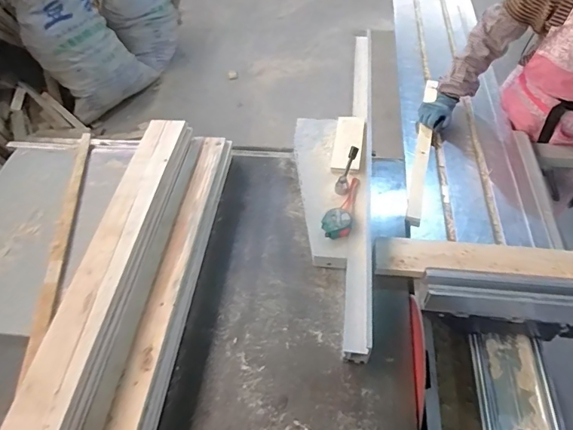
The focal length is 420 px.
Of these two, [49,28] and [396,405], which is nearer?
[396,405]

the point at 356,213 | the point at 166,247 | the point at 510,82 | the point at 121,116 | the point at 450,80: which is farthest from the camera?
the point at 121,116

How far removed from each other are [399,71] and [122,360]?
3.834 feet

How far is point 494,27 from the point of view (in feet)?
3.577

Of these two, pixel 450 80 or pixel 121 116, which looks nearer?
pixel 450 80

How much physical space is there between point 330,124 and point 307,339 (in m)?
0.586

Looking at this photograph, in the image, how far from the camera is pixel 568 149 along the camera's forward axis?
48.06 inches

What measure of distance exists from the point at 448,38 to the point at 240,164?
92.6 centimetres

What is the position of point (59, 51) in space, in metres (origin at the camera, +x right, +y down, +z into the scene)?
(-0.798, -0.573, 1.491)

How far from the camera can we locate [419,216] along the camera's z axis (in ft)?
3.387

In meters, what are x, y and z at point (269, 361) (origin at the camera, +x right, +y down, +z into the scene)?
(-0.032, 0.272, 0.789)

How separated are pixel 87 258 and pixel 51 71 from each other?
3.627 ft

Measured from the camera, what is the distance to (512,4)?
1.049 metres

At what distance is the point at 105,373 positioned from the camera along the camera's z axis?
2.179ft

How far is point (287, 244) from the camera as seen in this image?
3.180ft

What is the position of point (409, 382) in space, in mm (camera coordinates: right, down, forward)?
(222, 303, 766)

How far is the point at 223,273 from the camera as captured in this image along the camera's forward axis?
89.7 cm

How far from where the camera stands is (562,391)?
148.6 cm

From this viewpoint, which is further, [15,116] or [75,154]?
[15,116]

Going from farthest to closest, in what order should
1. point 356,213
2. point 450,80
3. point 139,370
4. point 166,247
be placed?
1. point 450,80
2. point 356,213
3. point 166,247
4. point 139,370

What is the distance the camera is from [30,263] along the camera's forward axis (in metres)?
0.846

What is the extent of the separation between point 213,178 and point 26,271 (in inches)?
16.61

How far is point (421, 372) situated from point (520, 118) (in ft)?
2.801
